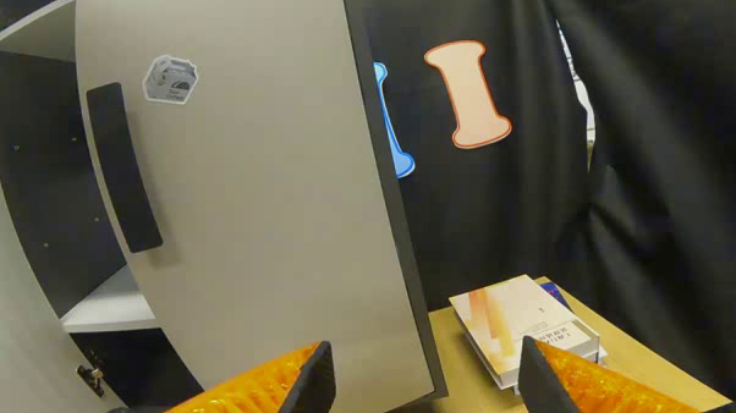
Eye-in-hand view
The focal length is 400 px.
depth at point (377,1): 86.1 cm
estimated depth of point (313,179): 35.6 cm
more distant: point (537,95) or point (317,181): point (537,95)
estimated depth of point (331,20): 32.3 cm
front-most of point (125,95), point (372,326): point (125,95)
line length point (125,95) to point (317,181): 20.6 cm
Euclidean point (331,20)–point (537,95): 79.5 cm
point (377,1) ↔ point (372,326) distance: 86.7 cm
